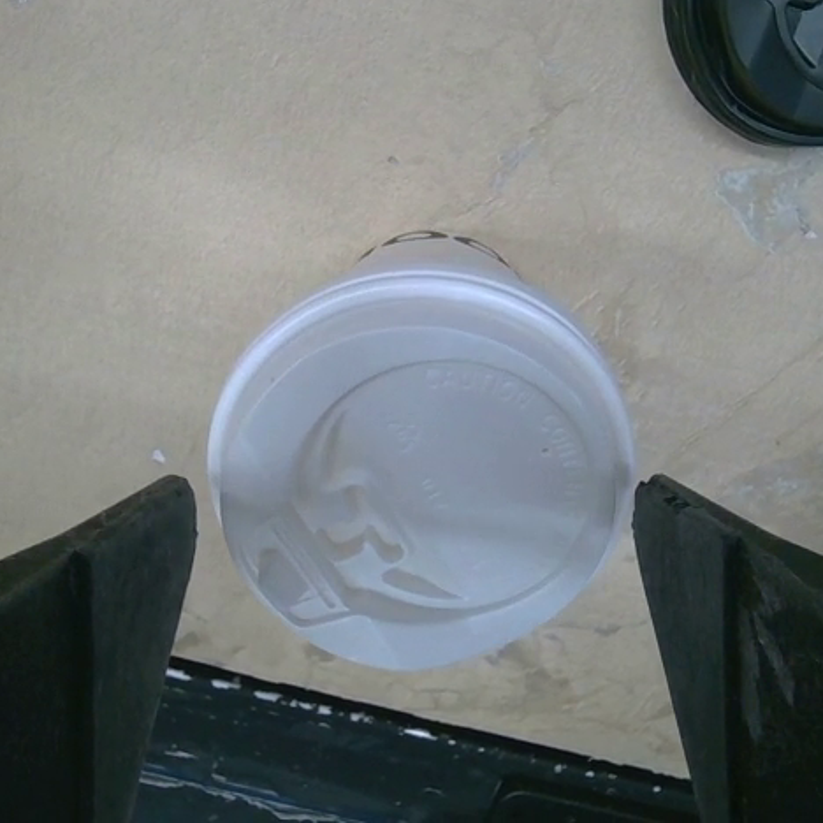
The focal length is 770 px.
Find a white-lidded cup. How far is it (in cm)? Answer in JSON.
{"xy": [421, 454], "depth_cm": 14.8}
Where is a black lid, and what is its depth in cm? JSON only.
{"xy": [815, 57], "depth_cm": 20.0}
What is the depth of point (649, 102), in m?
0.228
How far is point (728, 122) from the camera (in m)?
0.219
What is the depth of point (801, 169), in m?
0.235
